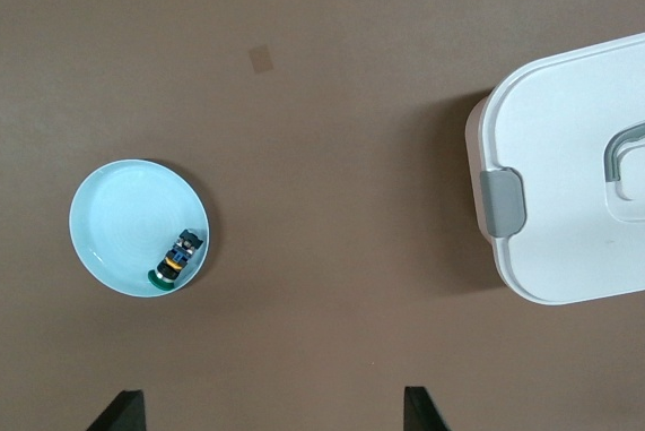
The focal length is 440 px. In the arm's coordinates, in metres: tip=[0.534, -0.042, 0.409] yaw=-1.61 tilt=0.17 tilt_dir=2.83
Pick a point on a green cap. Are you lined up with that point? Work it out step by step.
Green cap: at (159, 282)
Where the gripper would land: (311, 196)
Error right in the picture ≈ -0.200 m
Error up in the picture ≈ -0.104 m
Picture right, in the arm's axes = (cos(yaw), sin(yaw)) = (cos(-1.61), sin(-1.61)) = (-0.039, -0.999)
Picture up, in the arm's axes = (-sin(yaw), cos(yaw)) = (0.999, -0.039)
Move = error right × picture right + error up × picture up = -0.200 × (-0.039, -0.999) + (-0.104) × (0.999, -0.039) = (-0.096, 0.204) m
Target = tip + move = (0.534, -0.042) + (-0.096, 0.204) = (0.438, 0.162) m
Length of the move = √((-0.096)² + 0.204²) = 0.225 m
Lined up (within 0.02 m)? 0.225 ≥ 0.02, so no
